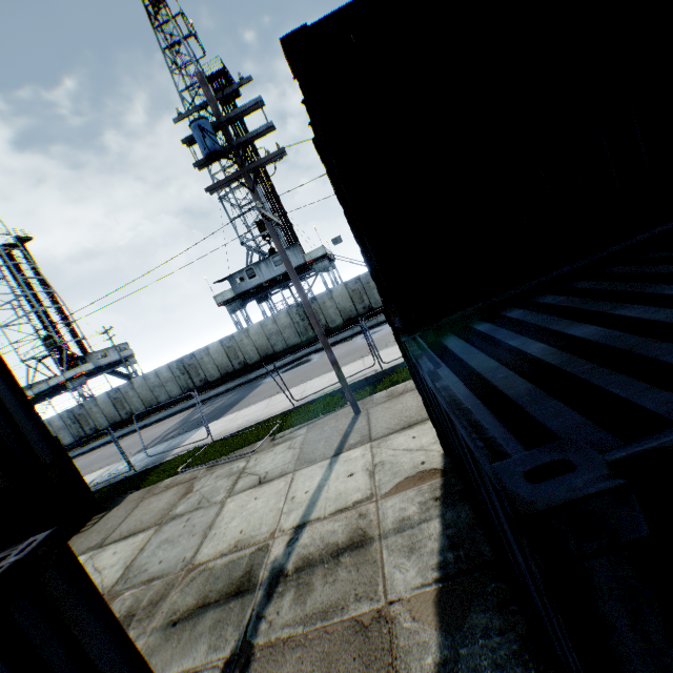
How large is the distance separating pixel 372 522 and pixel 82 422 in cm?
3290

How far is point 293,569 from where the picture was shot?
5.30 metres

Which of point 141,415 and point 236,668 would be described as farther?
point 141,415

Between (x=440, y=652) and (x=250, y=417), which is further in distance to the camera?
(x=250, y=417)

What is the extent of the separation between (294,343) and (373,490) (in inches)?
827

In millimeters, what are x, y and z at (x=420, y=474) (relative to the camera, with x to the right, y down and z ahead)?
(1520, 2514, 6117)

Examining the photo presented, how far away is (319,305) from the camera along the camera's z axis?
85.6 ft

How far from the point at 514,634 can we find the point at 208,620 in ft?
14.1

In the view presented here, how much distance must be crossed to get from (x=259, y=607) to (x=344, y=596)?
1397 mm

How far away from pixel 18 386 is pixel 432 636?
551cm

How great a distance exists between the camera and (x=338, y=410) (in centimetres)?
1088

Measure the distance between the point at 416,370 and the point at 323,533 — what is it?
4.07 meters

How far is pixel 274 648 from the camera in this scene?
4.20 metres

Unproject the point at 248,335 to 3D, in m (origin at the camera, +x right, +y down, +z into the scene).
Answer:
(-7.00, -0.04, 26.84)

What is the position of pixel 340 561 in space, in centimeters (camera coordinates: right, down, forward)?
(6, 337, 505)

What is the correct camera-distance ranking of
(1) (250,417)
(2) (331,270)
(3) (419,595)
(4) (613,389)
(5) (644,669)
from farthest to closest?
(2) (331,270) > (1) (250,417) > (3) (419,595) > (4) (613,389) > (5) (644,669)

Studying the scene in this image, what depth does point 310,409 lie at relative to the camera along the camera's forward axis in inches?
474

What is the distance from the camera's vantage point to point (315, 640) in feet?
13.3

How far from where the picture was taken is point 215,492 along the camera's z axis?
9133 mm

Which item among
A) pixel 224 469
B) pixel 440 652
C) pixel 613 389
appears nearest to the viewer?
pixel 613 389

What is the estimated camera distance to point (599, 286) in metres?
2.64

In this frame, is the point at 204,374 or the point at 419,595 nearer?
the point at 419,595

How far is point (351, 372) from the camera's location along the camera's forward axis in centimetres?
1431
